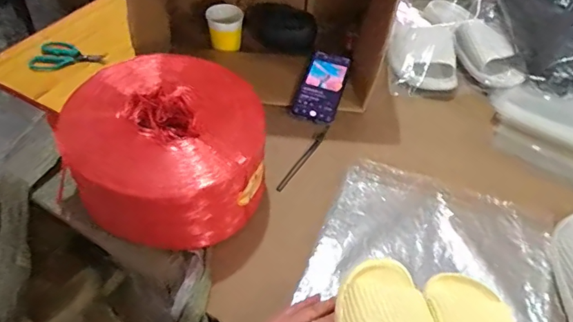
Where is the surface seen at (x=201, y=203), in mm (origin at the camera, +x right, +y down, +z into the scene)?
(-104, 51, 561)

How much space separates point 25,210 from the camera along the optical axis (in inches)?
27.45

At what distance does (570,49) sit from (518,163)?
0.849 ft

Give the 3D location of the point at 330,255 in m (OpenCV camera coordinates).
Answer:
(0.059, 0.128, 0.625)

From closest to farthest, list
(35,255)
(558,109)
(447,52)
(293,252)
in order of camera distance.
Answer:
(293,252) → (35,255) → (558,109) → (447,52)

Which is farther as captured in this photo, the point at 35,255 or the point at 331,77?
the point at 331,77

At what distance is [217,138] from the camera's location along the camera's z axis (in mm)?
600

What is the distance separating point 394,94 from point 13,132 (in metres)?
1.38

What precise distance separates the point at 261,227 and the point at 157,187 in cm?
17.9

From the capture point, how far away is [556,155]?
0.76 metres

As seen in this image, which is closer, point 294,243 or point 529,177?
point 294,243

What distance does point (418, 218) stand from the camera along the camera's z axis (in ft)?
2.22

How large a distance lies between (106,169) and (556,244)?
1.975ft

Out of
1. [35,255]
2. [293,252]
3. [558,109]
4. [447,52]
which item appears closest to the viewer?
[293,252]

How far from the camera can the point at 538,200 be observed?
2.485 ft

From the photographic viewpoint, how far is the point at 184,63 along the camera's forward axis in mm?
689

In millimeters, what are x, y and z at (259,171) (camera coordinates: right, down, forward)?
(-36, 14, 617)

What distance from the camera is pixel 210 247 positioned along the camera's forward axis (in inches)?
24.27

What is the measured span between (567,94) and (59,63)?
97.3 centimetres

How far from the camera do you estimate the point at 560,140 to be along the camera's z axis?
2.523ft

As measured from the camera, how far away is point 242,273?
1.989 ft

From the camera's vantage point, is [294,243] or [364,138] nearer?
[294,243]

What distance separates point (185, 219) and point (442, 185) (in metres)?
0.39
